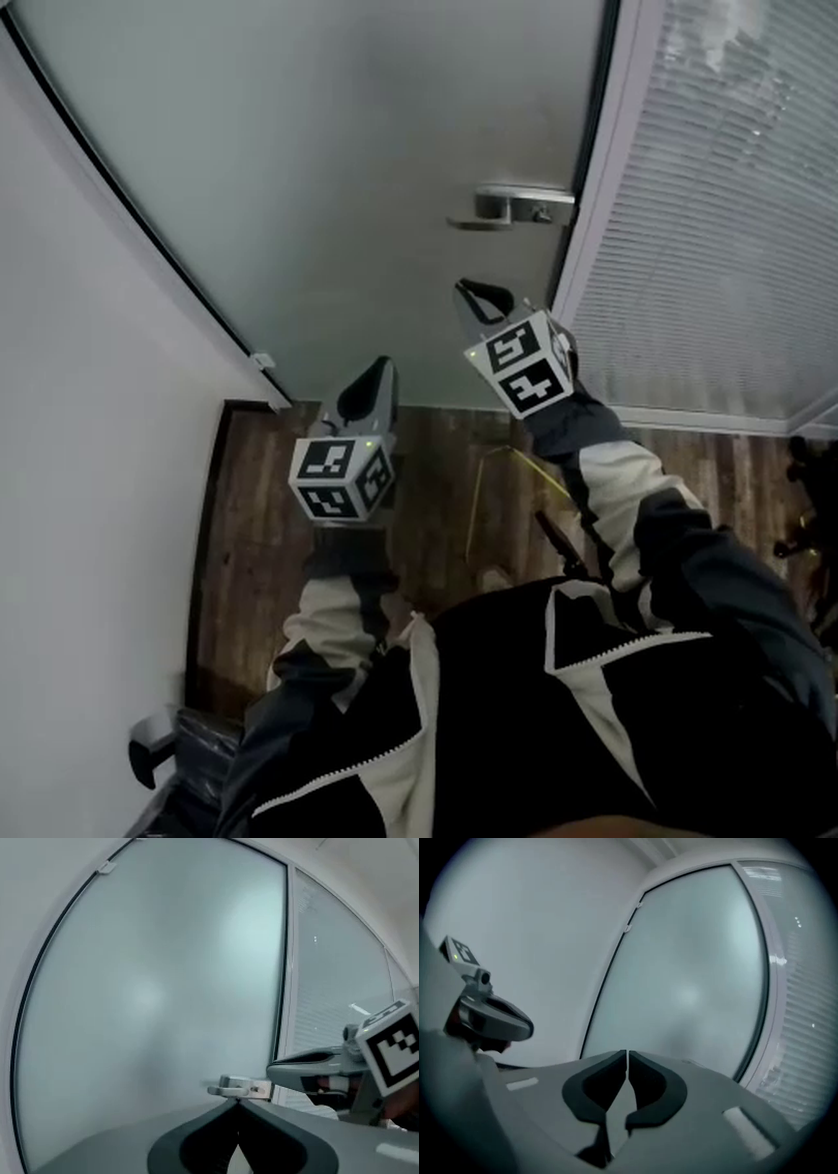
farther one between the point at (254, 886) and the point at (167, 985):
The point at (254, 886)
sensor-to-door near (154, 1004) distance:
17.6 inches
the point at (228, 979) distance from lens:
19.7 inches
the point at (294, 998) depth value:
19.7 inches
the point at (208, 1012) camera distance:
18.4 inches
